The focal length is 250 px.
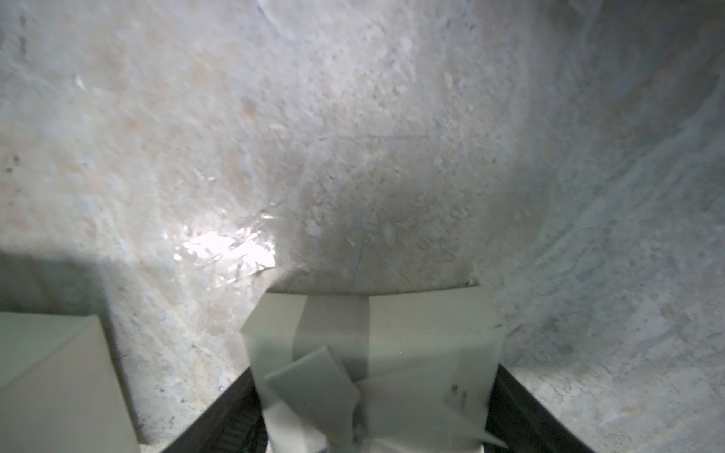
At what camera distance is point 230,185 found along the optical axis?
7.5 cm

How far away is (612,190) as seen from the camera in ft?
0.26

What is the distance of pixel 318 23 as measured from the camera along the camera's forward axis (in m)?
0.06

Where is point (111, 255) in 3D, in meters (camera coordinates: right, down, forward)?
(-0.083, 0.010, 0.082)

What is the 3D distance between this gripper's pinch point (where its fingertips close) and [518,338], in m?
0.06

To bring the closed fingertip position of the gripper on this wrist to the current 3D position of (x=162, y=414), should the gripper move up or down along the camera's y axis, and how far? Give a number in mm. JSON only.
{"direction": "down", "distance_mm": 22}

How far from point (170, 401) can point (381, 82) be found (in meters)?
0.14

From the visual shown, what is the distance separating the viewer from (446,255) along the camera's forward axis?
0.08 m

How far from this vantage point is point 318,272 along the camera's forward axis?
0.279 ft

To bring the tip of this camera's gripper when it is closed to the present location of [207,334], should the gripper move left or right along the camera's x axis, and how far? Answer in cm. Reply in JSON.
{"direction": "left", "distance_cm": 5.9}

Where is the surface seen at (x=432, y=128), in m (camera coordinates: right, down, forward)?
(0.018, -0.025, 0.071)

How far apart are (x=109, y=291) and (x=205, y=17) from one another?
0.09 meters

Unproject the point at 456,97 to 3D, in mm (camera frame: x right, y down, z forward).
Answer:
(24, -32, 69)

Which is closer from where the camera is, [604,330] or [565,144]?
[565,144]

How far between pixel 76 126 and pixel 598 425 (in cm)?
21.6

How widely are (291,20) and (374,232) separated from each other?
5.7 cm

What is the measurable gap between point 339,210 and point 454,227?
0.04 meters

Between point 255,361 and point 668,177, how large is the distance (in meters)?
0.13

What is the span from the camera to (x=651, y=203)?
0.262 feet

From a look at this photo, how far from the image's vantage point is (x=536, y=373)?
0.10 m

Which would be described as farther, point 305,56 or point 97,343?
point 97,343

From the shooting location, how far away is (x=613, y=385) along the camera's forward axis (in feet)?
0.34

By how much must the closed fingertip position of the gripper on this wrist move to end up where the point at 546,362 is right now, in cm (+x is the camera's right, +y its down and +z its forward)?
(6.9, 0.0, 0.5)

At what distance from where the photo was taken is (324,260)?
84 millimetres
